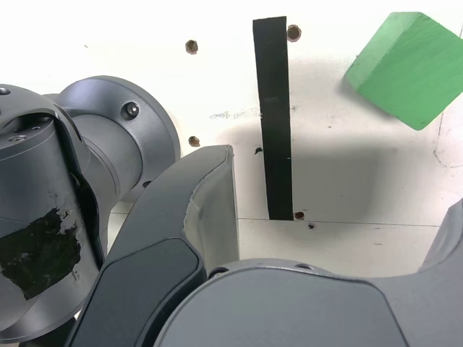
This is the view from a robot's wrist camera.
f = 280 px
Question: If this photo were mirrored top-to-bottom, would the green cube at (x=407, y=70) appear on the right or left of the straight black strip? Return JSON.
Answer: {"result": "right"}

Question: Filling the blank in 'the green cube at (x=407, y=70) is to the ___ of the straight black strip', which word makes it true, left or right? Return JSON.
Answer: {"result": "right"}

